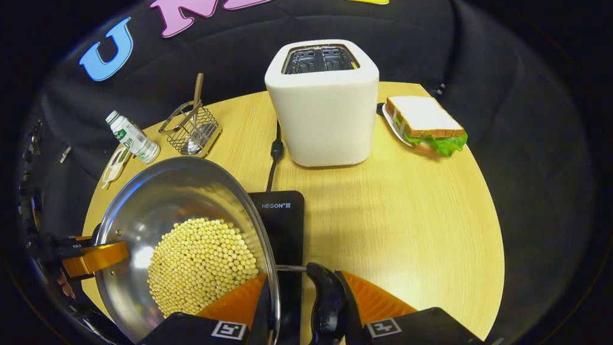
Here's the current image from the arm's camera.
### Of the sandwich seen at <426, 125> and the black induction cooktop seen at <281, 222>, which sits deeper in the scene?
the sandwich

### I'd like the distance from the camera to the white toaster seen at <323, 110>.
about 19.4 centimeters

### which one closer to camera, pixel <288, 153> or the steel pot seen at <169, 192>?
the steel pot seen at <169, 192>

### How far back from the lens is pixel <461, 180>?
about 23.2 centimeters

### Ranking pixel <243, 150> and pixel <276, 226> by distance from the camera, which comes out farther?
pixel <243, 150>

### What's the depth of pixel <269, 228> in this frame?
about 19.9 centimeters

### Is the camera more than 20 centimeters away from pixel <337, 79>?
no

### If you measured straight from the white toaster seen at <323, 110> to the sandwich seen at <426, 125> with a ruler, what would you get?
about 16.6 centimeters

